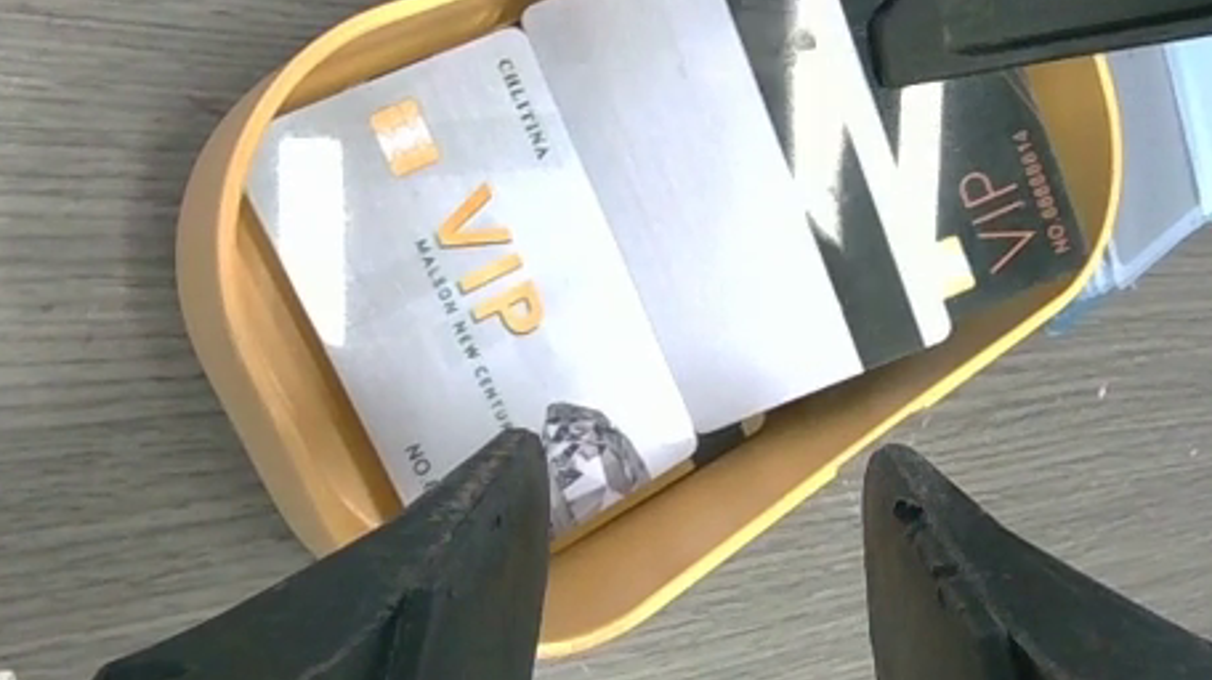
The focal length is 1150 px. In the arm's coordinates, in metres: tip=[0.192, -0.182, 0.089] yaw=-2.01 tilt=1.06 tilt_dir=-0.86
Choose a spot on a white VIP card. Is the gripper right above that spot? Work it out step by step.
White VIP card: at (471, 280)
Spot straight below the gripper: (454, 439)
Offset right in the image ~ -0.006 m
Offset up in the image ~ 0.028 m
Image right, in the arm's axes = (cos(yaw), sin(yaw)) = (cos(-2.01), sin(-2.01)) = (-0.425, -0.905)
Image up, in the arm's axes = (-sin(yaw), cos(yaw)) = (0.905, -0.425)
Move = offset right * image right + offset up * image up = -0.006 * (-0.425, -0.905) + 0.028 * (0.905, -0.425) = (0.028, -0.006) m
Goal = tip + move = (0.192, -0.182) + (0.028, -0.006) = (0.220, -0.188) m
Length of the move = sqrt(0.028**2 + (-0.006)**2) = 0.029 m
Lined up (within 0.02 m)? 0.029 >= 0.02, so no
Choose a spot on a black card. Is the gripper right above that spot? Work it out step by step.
Black card: at (998, 187)
Spot straight below the gripper: (454, 439)
Offset right in the image ~ 0.091 m
Offset up in the image ~ 0.049 m
Image right, in the arm's axes = (cos(yaw), sin(yaw)) = (cos(-2.01), sin(-2.01)) = (-0.425, -0.905)
Image up, in the arm's axes = (-sin(yaw), cos(yaw)) = (0.905, -0.425)
Move = offset right * image right + offset up * image up = 0.091 * (-0.425, -0.905) + 0.049 * (0.905, -0.425) = (0.006, -0.103) m
Goal = tip + move = (0.192, -0.182) + (0.006, -0.103) = (0.198, -0.285) m
Length of the move = sqrt(0.006**2 + (-0.103)**2) = 0.103 m
Lined up (within 0.02 m)? 0.103 >= 0.02, so no
